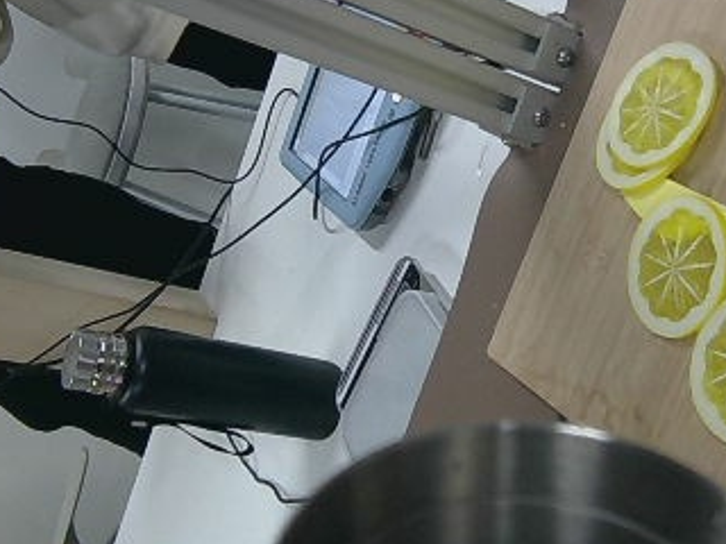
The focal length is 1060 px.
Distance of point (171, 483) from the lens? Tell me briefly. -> I'd say 122.4 cm.
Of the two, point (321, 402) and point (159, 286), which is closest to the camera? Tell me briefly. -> The nearer one is point (321, 402).
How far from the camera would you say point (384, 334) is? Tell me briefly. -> It's roughly 79.7 cm from the lens.
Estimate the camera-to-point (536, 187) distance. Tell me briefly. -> About 54.5 cm.
